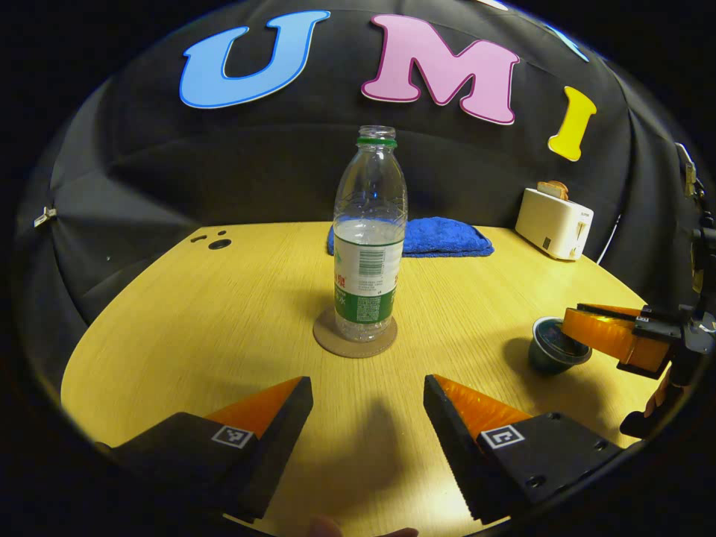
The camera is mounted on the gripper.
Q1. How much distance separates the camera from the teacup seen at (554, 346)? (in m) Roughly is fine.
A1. 0.16

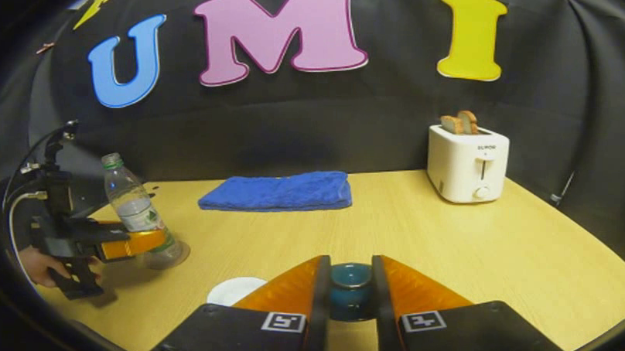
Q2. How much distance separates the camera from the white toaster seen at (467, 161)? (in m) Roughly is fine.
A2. 0.31

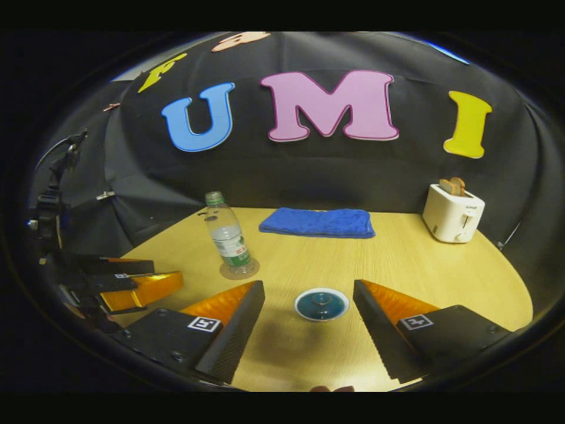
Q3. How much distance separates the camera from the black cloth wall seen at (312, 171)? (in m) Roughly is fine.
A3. 0.52

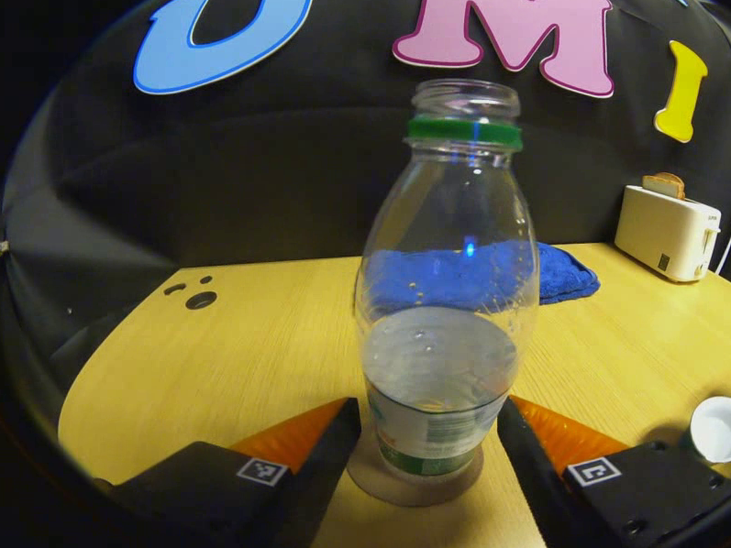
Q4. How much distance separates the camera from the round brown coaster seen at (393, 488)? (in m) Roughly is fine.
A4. 0.15

